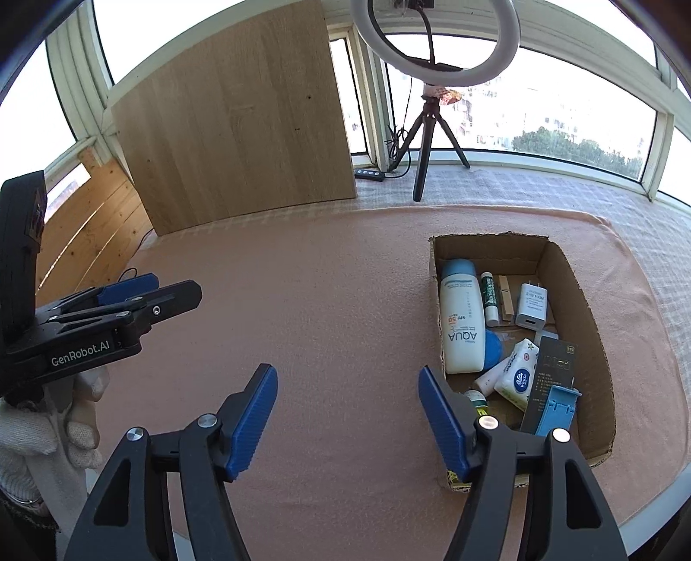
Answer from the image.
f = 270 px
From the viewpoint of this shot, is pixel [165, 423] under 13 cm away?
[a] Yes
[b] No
b
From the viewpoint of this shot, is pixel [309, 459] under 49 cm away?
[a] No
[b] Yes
b
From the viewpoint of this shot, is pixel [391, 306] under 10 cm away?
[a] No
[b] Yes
a
